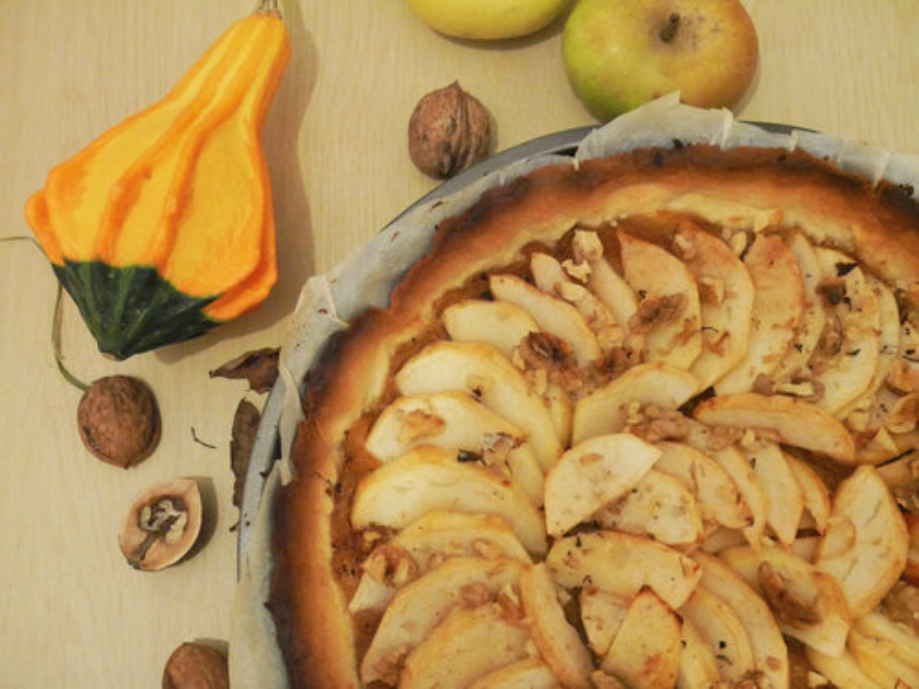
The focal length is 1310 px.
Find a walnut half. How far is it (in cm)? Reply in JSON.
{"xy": [162, 524], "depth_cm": 54.1}
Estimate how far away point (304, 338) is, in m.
0.49
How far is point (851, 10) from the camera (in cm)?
59.9
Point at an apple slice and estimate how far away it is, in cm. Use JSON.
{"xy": [442, 491], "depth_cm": 46.3}
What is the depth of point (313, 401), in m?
0.48
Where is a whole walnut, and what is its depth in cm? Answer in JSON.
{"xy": [449, 131], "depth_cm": 55.4}
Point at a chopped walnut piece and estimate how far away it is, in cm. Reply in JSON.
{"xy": [785, 599], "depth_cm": 45.4}
